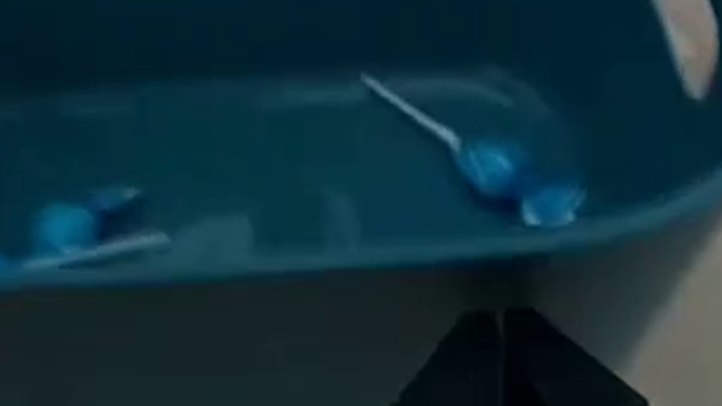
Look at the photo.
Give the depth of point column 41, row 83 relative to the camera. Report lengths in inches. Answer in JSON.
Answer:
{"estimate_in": 12.1}
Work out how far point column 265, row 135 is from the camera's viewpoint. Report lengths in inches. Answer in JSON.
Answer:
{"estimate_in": 11.2}
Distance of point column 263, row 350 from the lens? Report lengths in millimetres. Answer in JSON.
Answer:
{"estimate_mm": 120}
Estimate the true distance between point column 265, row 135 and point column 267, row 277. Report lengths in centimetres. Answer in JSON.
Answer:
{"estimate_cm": 18.8}
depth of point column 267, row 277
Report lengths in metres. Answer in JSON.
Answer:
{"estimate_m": 0.101}
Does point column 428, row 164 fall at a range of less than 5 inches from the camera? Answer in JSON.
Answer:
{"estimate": false}
